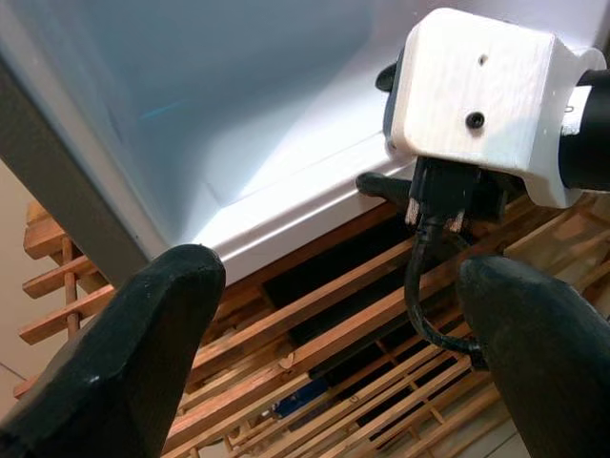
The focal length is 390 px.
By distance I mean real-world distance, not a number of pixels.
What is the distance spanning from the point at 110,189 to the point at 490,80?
16.3 centimetres

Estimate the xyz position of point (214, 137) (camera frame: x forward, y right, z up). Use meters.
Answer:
(0.320, -0.078, 0.075)

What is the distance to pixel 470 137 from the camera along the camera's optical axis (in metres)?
0.130

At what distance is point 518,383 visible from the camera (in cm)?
7.8

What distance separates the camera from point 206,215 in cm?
26.7

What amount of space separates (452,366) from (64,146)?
21.22 inches

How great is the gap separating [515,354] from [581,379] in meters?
0.017

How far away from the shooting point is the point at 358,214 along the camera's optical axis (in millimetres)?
259

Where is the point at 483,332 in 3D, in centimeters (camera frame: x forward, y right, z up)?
(9.2, 4.2, -2.5)

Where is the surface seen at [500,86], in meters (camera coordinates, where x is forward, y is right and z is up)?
(0.126, 0.063, 0.046)

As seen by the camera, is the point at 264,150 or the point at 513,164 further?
the point at 264,150

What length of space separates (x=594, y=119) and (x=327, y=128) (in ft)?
0.718

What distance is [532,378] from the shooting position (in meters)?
0.073

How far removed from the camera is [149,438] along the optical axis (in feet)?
0.230

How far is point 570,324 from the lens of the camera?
0.065m

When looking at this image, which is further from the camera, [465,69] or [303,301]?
[303,301]

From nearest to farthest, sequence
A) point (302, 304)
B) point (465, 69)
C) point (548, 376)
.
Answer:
point (548, 376), point (465, 69), point (302, 304)

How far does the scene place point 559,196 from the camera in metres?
0.152

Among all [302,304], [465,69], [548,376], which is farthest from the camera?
[302,304]

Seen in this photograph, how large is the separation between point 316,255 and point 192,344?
184mm

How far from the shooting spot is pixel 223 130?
32.3cm

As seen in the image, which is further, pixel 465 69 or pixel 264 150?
pixel 264 150
